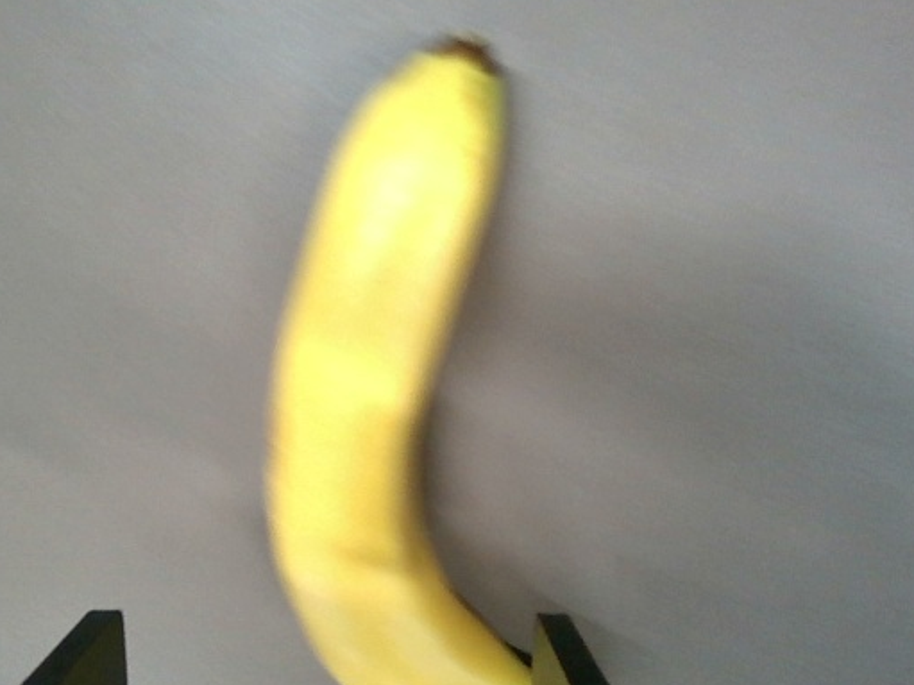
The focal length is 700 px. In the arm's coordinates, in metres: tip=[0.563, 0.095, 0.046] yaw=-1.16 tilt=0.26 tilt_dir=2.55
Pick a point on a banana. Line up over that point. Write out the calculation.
Banana: pixel (376, 417)
Where the gripper would land: (345, 616)
Offset right in the image ≈ 0.009 m
Offset up in the image ≈ 0.053 m
Image right, in the arm's axes = (cos(yaw), sin(yaw)) = (cos(-1.16), sin(-1.16)) = (0.399, -0.917)
Image up, in the arm's axes = (-sin(yaw), cos(yaw)) = (0.917, 0.399)
Move = offset right × image right + offset up × image up = 0.009 × (0.399, -0.917) + 0.053 × (0.917, 0.399) = (0.052, 0.013) m
Goal = tip + move = (0.563, 0.095) + (0.052, 0.013) = (0.615, 0.108) m
Length of the move = √(0.052² + 0.013²) = 0.054 m
Lined up already (within 0.02 m)? 0.054 ≥ 0.02, so no
